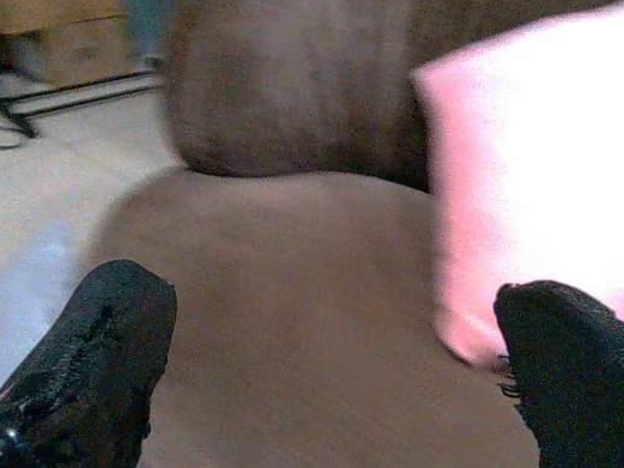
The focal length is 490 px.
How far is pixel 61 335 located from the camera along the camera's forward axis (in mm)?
67

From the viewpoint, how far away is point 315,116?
65.8cm

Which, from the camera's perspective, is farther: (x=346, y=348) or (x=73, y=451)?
(x=346, y=348)

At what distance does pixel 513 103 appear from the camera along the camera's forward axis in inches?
18.84

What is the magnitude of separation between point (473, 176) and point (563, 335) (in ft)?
1.273

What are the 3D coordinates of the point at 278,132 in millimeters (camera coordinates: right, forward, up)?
(-44, 645, 134)

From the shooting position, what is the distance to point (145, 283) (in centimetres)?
8.8

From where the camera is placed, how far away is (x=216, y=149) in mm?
625

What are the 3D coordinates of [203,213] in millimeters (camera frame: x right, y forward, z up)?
(-122, 542, 22)

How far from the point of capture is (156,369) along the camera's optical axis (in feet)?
0.279

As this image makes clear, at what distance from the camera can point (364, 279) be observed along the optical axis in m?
0.467

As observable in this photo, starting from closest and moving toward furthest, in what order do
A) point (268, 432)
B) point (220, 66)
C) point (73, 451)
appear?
1. point (73, 451)
2. point (268, 432)
3. point (220, 66)

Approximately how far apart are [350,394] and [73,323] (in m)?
0.318

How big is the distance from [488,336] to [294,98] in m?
0.394

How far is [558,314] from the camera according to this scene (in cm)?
8.5

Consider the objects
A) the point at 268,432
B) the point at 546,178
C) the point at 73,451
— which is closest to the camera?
the point at 73,451

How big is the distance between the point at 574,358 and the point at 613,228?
1.167ft

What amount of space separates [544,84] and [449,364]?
0.947 feet

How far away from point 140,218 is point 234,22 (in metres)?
0.255

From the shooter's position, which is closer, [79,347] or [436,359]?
[79,347]

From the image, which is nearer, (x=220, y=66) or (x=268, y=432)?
(x=268, y=432)

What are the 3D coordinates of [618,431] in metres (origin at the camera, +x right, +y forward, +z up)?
(0.042, 0.067, -0.027)

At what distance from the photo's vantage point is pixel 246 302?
0.426 m
